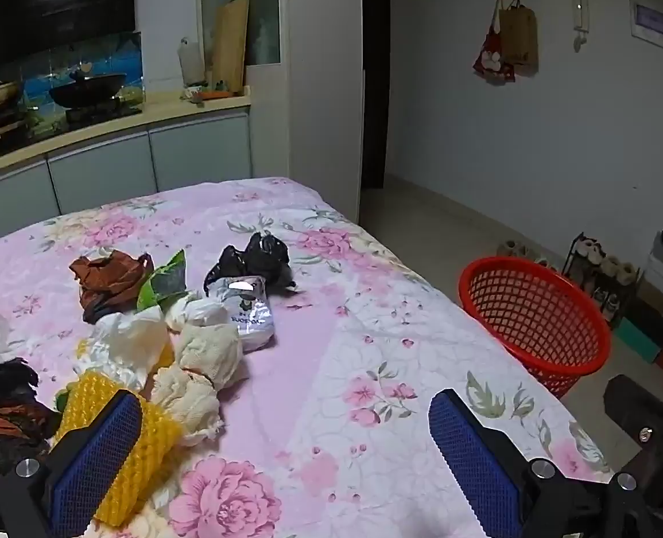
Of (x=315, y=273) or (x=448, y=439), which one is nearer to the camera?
(x=448, y=439)

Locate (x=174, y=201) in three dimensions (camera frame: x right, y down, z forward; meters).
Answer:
(-0.236, -0.108, 0.499)

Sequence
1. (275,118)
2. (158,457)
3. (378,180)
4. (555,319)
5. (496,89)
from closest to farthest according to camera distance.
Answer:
(158,457) < (555,319) < (275,118) < (496,89) < (378,180)

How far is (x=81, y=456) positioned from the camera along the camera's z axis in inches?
2.36

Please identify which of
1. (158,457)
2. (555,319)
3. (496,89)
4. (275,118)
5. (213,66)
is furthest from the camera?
(496,89)

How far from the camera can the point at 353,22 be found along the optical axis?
1000 millimetres

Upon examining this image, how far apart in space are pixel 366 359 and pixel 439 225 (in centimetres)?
201.4

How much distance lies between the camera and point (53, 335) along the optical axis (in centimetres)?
25.0

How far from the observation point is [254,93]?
1145 mm

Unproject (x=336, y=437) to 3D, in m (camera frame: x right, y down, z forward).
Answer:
(0.005, 0.103, 0.202)

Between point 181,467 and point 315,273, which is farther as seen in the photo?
point 315,273

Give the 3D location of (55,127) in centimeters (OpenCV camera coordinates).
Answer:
(-104.6, -59.2, 99.4)

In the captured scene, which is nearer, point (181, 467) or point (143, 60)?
point (181, 467)

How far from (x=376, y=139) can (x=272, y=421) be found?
99.13 inches

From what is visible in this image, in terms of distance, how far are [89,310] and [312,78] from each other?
3.312ft

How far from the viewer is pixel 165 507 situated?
0.479ft

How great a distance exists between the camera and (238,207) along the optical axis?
0.484 m

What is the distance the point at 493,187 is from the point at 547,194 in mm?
376

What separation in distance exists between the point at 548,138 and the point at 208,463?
2.088m

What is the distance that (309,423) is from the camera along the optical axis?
0.688 feet

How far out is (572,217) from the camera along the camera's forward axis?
64.09 inches

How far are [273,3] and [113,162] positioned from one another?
2.432ft

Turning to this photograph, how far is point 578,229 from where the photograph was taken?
161.4 cm
